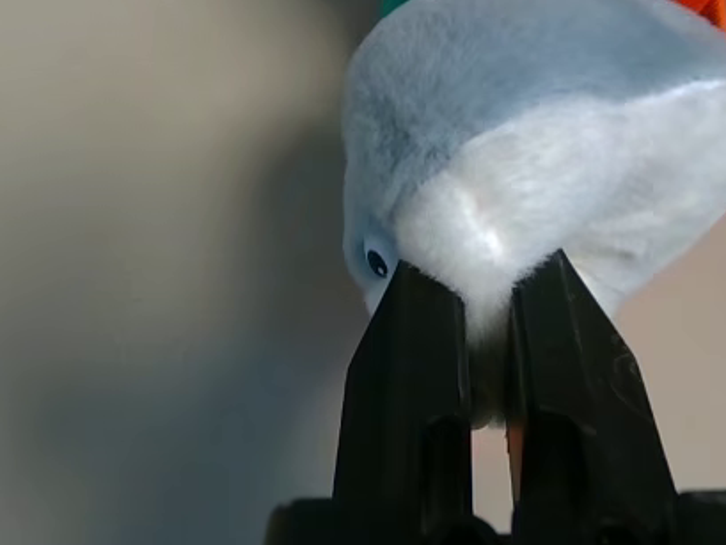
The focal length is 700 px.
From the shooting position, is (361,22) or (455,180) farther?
(361,22)

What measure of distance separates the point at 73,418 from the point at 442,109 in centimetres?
11.5

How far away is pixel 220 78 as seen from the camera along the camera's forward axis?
0.634ft

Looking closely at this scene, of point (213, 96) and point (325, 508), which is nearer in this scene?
point (325, 508)

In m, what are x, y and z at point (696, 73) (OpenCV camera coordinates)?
(0.047, -0.028, 0.093)

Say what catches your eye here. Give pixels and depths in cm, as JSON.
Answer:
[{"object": "grey plush charm", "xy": [568, 119], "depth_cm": 9.1}]

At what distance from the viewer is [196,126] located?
7.42 inches

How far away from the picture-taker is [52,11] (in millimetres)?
187

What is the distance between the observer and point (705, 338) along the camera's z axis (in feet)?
0.679

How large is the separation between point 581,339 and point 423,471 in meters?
0.027

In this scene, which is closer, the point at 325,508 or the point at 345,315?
the point at 325,508

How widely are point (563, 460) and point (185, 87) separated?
0.149 metres

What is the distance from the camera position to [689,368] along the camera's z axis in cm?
20.3

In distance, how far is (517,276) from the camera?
0.097m

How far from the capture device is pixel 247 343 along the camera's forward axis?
0.582ft

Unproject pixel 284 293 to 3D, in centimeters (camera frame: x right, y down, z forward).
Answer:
(-1.9, 0.5, 18.3)

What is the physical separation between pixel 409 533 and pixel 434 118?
5.6cm

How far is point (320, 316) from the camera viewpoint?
183 mm
